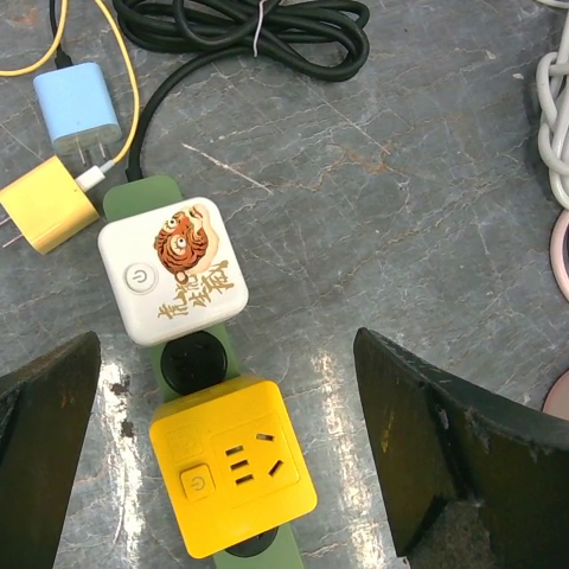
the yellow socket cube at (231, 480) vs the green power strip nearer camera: yellow socket cube
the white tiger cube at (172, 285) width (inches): 2.2
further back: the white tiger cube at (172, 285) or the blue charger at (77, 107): blue charger
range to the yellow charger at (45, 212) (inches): 10.4
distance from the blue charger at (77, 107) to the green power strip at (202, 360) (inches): 6.6
